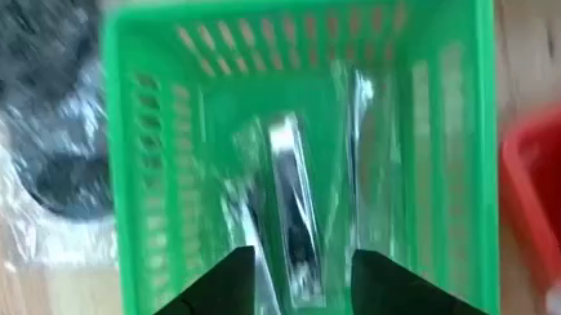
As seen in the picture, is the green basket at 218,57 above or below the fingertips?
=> Above.
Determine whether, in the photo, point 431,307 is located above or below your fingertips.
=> Below.
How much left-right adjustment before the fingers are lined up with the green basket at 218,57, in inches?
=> left: 1.1
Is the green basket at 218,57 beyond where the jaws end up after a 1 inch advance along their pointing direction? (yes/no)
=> Yes.
